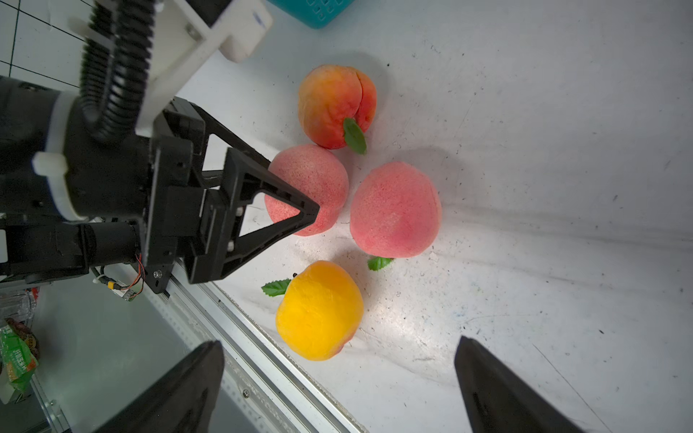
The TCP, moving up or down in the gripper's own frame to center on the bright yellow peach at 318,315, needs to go 6.3 centimeters down.
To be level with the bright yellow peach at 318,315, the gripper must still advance 7.7 centimeters.
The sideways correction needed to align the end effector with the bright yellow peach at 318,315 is 1.6 centimeters left.
